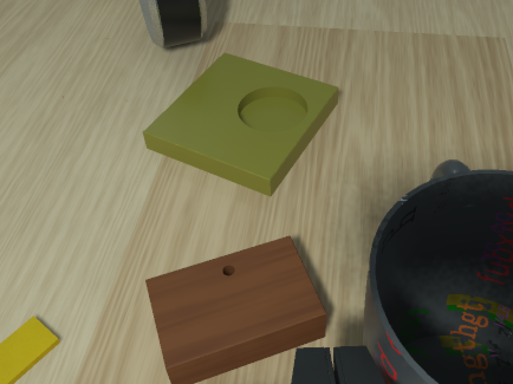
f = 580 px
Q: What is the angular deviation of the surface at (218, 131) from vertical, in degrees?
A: 90
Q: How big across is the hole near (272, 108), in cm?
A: 4
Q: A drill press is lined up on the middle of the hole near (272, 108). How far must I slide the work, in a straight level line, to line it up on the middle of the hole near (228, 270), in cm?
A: 12
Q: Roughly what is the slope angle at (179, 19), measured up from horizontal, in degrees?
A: 82
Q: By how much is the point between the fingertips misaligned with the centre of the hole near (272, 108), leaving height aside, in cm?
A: 19
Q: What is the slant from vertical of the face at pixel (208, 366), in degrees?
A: 0
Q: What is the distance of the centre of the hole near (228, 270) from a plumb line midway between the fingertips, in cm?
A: 8
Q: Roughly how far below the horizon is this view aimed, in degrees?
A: 48
